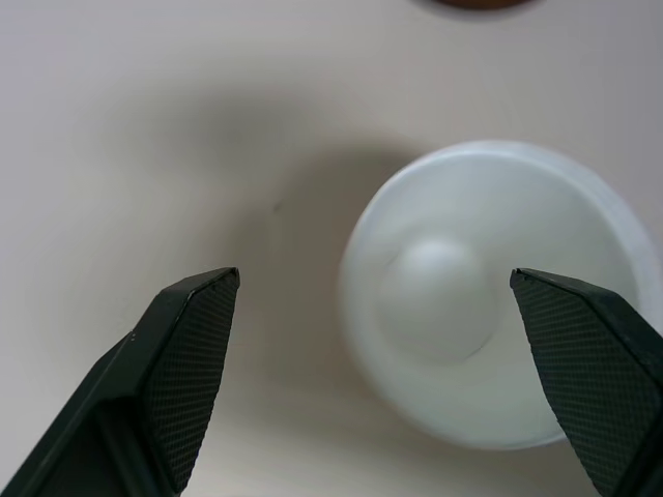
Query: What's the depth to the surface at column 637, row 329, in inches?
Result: roughly 2.7 in
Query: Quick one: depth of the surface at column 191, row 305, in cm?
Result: roughly 7.4 cm
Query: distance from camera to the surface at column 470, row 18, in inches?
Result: roughly 8.0 in
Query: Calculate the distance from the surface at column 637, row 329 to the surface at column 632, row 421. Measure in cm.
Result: roughly 1.5 cm
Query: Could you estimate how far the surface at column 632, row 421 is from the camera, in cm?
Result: roughly 6.3 cm
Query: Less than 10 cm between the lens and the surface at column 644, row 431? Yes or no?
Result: yes
